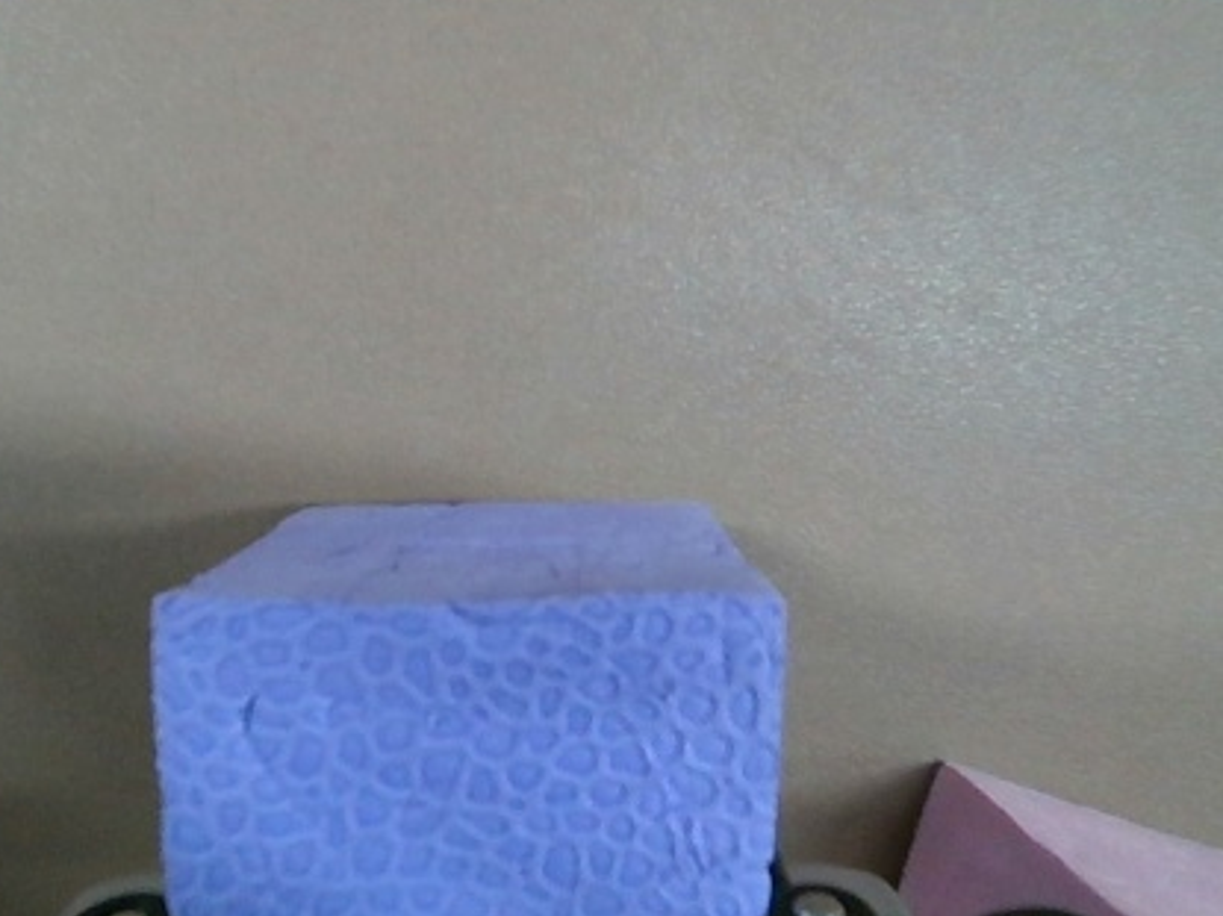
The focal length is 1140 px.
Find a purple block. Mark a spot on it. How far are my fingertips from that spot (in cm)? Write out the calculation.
Where the fingertips would meet: at (500, 799), depth ≈ 16.4 cm
Purple block: at (461, 731), depth ≈ 10.4 cm
Ahead = object depth − fingertip depth = 10.4 − 16.4 = -6.0 cm
Right of the fingertips ≈ 0.0 cm
Down from the fingertips ≈ -2.8 cm
Distance = √(ahead² + right² + down²) = √((-6.0)² + 0.0² + (-2.8)²) = 6.6 cm
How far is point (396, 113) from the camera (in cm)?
18.0
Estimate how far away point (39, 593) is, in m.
0.175
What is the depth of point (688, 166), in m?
0.184
